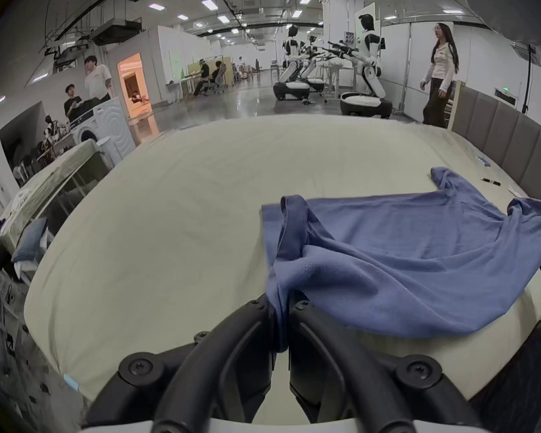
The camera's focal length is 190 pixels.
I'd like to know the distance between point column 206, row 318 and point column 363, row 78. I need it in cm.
The distance is about 292.0cm.
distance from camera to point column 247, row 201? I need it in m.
Looks like 0.406m.
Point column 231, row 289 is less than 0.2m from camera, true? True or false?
False.
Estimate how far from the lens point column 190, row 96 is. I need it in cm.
Somewhere near 542.3cm.
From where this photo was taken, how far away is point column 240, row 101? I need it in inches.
That's 148.7in.
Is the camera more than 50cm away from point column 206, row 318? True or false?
False.
